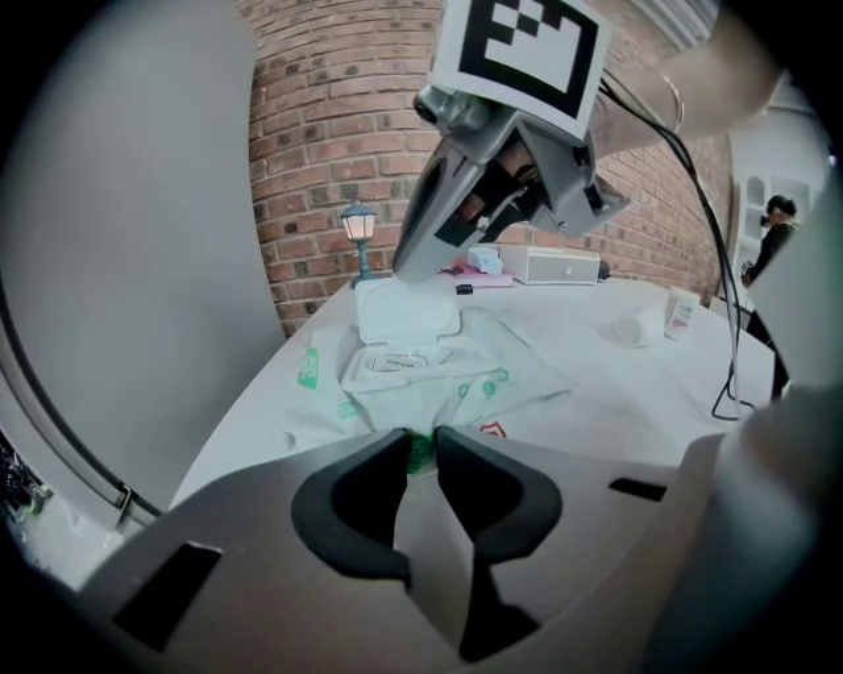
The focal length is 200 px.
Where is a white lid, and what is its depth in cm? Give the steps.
Position in the image: (397, 312)
Edges: (357, 313), (457, 307)
Apparent span = sqrt((457 - 357)**2 + (313 - 307)**2) = 100 px
Actual span ~ 8.1 cm
Distance from the camera = focal length * actual span / apparent span = 200 * 8.1 / 100 = 16.2 cm
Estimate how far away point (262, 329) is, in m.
0.400
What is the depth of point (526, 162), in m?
0.075
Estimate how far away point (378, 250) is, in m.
0.491
